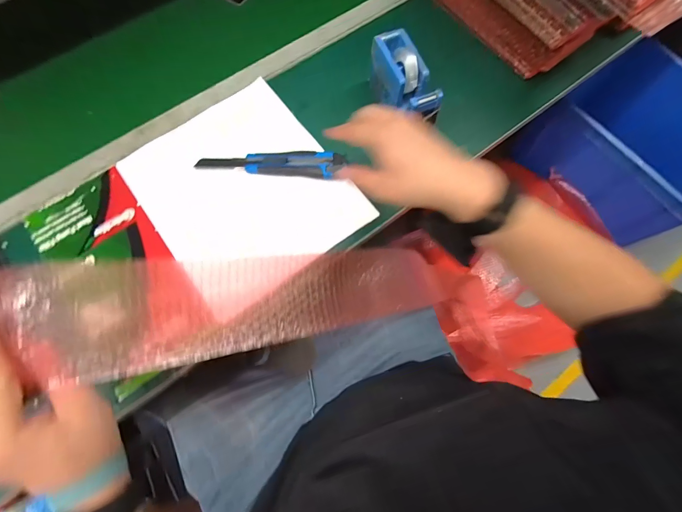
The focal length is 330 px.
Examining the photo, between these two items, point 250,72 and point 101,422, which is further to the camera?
point 250,72

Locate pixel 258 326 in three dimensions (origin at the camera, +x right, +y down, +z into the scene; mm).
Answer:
(-92, 77, 359)

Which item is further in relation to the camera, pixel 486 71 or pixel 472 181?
pixel 486 71

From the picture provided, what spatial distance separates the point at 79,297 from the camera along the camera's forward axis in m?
0.40

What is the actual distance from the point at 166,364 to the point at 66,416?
0.244 feet

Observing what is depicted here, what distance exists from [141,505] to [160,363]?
124mm

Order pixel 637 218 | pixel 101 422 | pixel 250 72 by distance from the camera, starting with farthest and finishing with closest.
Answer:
pixel 637 218 > pixel 250 72 > pixel 101 422

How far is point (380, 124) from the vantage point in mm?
311

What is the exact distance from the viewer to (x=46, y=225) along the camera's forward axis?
0.44 metres

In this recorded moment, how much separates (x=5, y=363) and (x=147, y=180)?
28.9cm

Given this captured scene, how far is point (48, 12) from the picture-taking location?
671 mm

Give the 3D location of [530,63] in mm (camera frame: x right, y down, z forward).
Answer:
(293, -297, 503)

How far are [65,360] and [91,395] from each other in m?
0.04

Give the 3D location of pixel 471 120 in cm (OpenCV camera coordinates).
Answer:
(25.3, -26.3, 63.2)

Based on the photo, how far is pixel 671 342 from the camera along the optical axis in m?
0.24

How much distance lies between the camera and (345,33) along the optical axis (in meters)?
0.54

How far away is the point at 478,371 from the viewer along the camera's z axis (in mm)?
961

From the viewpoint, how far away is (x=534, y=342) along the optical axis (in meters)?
1.03

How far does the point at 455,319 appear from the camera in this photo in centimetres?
98.1

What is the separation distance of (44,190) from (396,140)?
1.640 ft

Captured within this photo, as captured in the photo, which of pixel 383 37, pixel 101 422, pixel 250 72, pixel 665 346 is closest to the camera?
pixel 665 346

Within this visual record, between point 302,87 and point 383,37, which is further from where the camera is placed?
point 302,87

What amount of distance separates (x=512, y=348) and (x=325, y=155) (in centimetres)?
98.0
